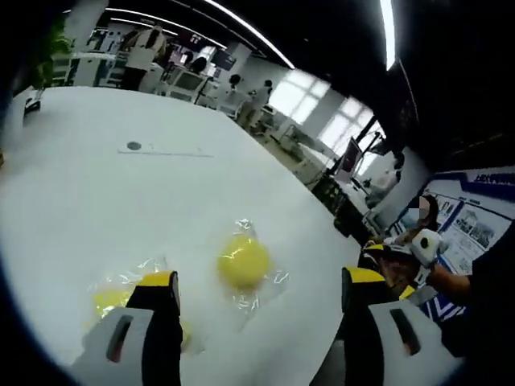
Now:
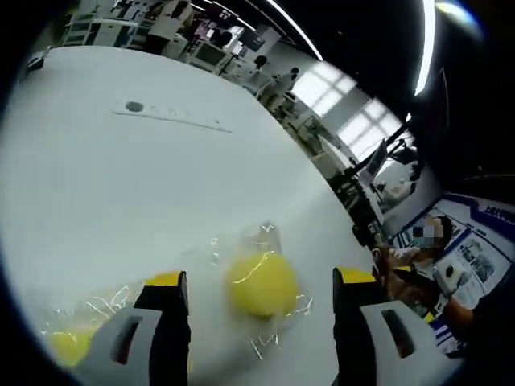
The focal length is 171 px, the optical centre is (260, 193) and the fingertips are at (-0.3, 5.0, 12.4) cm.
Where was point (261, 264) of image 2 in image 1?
[240, 249]
